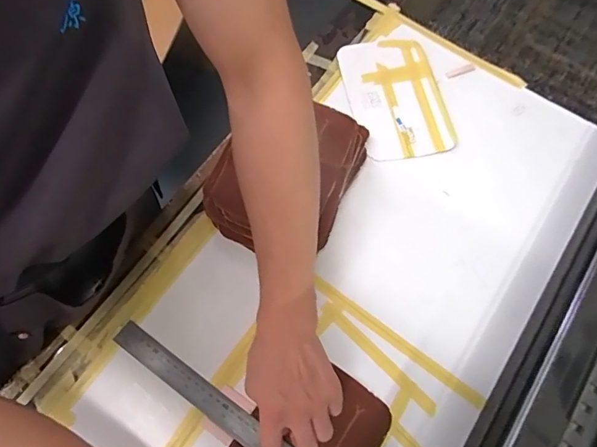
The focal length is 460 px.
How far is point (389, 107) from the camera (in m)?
0.654
